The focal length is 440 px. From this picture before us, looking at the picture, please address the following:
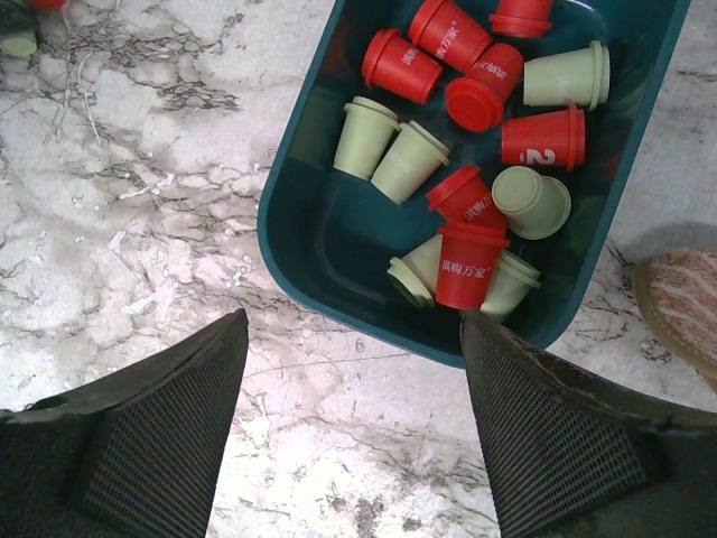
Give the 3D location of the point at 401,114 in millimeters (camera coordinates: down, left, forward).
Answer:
(-101, -26, 284)

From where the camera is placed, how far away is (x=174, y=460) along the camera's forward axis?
90 millimetres

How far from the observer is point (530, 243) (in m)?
0.259

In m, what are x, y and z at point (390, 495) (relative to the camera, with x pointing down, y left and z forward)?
(0.138, -0.018, 0.269)

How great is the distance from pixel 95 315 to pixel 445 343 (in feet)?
0.841

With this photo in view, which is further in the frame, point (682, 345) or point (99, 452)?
point (682, 345)

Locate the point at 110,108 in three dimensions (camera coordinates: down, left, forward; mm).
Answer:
(-125, 192, 333)

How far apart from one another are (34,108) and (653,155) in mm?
447

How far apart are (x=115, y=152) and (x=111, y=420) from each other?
1.050 ft

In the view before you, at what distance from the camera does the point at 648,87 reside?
197 millimetres

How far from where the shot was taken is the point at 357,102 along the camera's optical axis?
0.841 ft

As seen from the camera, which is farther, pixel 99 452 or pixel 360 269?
pixel 360 269

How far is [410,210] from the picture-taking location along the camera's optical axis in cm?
27.7

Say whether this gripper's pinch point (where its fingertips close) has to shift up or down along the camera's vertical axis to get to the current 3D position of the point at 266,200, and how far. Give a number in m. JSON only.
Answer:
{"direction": "up", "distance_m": 0.055}

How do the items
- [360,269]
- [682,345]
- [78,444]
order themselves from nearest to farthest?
[78,444] < [682,345] < [360,269]

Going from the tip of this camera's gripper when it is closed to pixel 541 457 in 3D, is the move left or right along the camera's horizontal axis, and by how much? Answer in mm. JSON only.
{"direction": "right", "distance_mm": 41}

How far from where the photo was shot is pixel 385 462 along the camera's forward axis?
0.891 feet

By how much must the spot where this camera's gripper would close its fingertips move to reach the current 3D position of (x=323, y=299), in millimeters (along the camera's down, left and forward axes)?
(-3, 14, 83)

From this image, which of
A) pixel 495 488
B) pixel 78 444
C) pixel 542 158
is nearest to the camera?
pixel 78 444

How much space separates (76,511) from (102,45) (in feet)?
1.258

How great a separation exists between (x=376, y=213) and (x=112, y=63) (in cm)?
24.4

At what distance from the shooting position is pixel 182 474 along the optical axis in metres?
0.094

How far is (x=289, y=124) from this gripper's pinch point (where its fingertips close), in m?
0.129

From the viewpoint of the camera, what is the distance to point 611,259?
25.6cm

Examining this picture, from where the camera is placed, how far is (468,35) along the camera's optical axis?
0.254 metres

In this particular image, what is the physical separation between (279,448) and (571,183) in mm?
243

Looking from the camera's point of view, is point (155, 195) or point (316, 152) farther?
point (155, 195)
